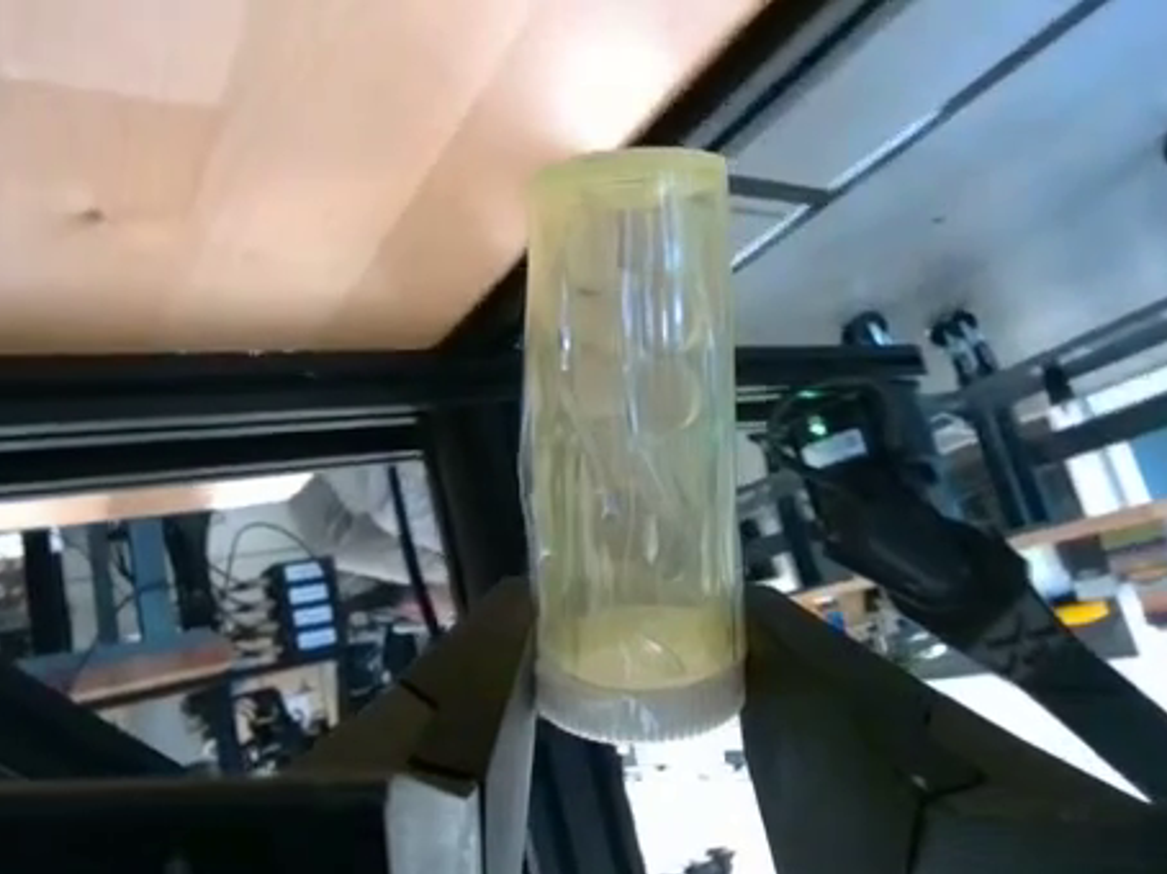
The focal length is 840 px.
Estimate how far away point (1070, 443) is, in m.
3.20
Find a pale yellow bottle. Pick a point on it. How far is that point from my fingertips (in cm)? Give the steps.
Where the fingertips would meet: pixel (645, 617), depth ≈ 11.0 cm
Pale yellow bottle: pixel (631, 402), depth ≈ 8.9 cm
Ahead = object depth − fingertip depth = 8.9 − 11.0 = -2.1 cm
Right of the fingertips ≈ -0.3 cm
Down from the fingertips ≈ -2.7 cm
Distance = √(ahead² + right² + down²) = √((-2.1)² + (-0.3)² + (-2.7)²) = 3.4 cm
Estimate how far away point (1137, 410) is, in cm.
293.9
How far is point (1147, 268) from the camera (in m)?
2.83
